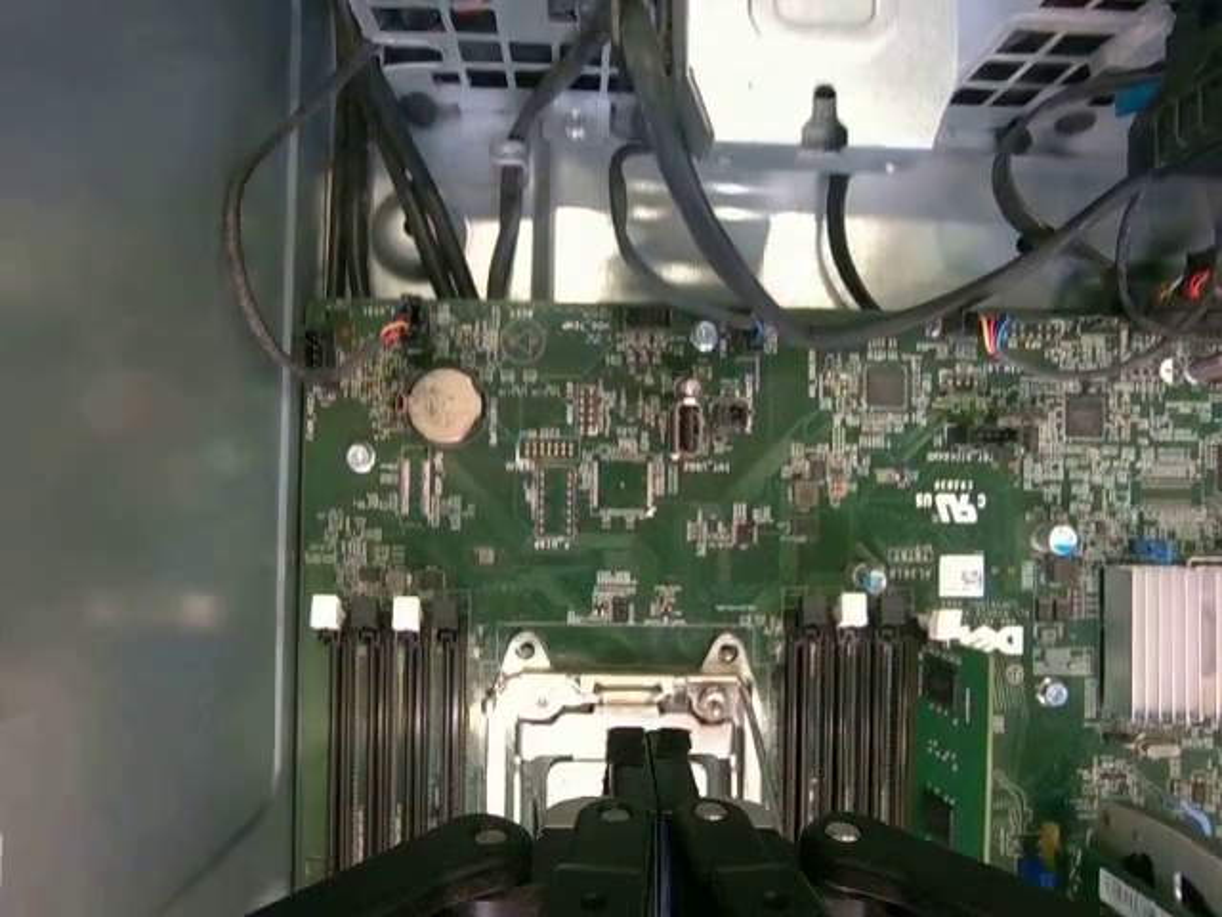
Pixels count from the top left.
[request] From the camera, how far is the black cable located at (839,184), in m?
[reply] About 0.221 m from the camera.
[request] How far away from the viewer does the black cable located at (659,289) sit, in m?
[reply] I'd estimate 0.226 m.
